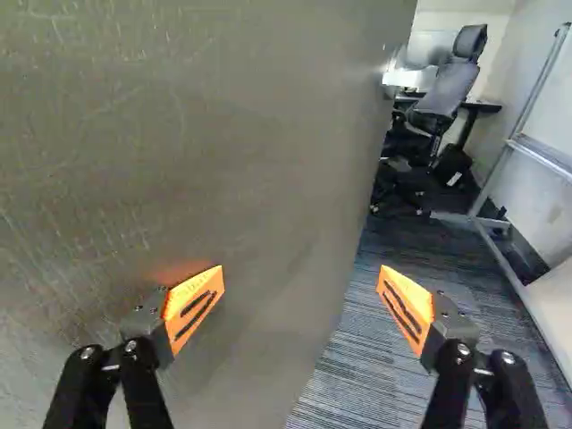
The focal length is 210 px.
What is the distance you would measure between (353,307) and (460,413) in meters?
1.093

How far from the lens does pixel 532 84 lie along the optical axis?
144.4 cm

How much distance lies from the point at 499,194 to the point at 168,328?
2360 millimetres

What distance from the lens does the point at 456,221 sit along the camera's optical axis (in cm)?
159.4

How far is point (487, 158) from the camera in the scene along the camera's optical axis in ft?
6.229

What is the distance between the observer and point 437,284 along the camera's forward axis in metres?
1.186

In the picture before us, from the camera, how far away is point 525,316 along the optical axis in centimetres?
102.0

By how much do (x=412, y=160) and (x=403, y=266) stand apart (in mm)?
827

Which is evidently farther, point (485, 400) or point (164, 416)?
point (485, 400)

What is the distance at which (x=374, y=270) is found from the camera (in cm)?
126.9

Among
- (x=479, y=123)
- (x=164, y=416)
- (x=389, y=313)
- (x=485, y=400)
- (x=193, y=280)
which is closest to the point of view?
(x=164, y=416)

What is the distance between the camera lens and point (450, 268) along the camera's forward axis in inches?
50.36

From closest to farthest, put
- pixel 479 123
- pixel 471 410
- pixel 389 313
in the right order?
pixel 471 410 → pixel 389 313 → pixel 479 123

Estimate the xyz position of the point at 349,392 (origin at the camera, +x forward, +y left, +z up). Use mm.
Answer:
(799, -209, -645)

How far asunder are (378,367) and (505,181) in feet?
5.827

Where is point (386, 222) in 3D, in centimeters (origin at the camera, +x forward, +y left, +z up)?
(164.9, -71.8, 0.3)

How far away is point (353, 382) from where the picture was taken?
826 millimetres

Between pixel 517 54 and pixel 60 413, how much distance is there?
2856 millimetres

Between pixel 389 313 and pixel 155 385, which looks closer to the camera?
pixel 155 385

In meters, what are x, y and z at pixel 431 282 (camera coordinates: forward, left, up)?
(1.196, -0.777, -0.338)

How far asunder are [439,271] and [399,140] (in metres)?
0.952

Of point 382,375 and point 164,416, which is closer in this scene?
point 164,416

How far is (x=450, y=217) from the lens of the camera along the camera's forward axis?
1.600 metres
